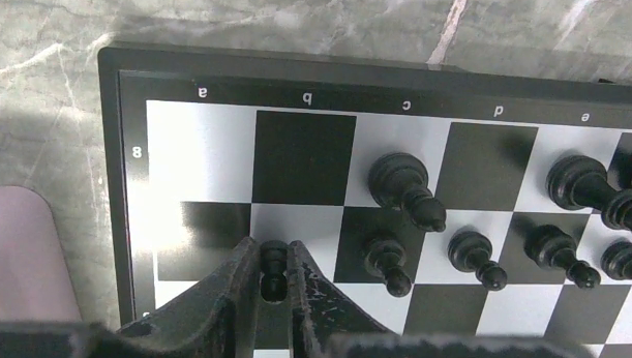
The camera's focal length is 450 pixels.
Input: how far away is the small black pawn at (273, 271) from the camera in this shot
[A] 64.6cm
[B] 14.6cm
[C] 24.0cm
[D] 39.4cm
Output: [B] 14.6cm
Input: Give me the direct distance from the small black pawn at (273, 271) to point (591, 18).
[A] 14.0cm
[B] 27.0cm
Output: [A] 14.0cm
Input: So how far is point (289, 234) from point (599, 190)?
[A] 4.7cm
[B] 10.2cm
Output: [B] 10.2cm
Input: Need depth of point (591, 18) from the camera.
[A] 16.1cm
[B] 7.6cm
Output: [A] 16.1cm
